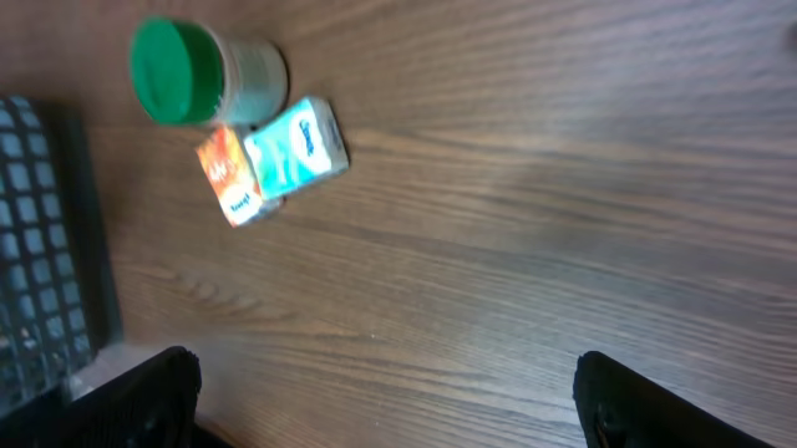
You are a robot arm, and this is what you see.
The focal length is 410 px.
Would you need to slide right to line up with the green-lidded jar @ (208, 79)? nope
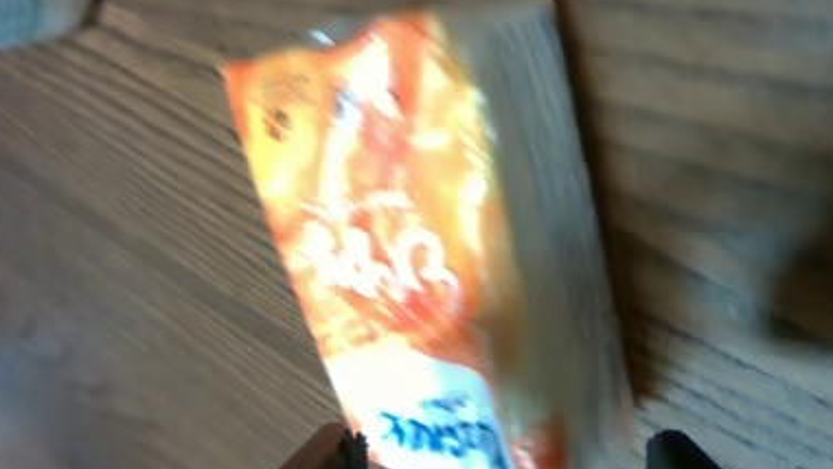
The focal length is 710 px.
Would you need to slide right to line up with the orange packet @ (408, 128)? nope
